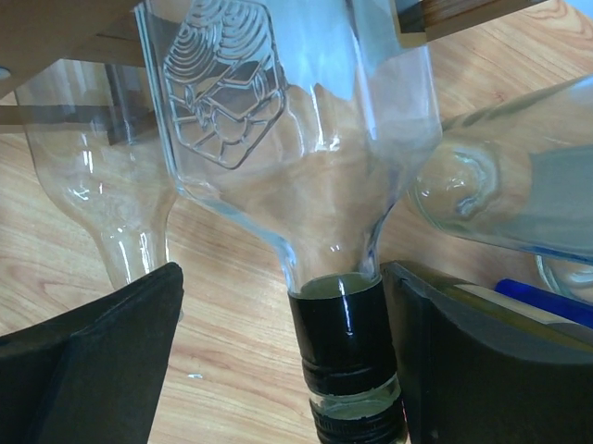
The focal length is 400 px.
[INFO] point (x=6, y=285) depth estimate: 242 millimetres
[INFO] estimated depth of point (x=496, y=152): 187 millimetres
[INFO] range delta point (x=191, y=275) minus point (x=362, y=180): 155 millimetres
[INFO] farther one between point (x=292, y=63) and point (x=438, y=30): Point (x=438, y=30)
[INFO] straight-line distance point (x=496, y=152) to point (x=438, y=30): 86 millimetres
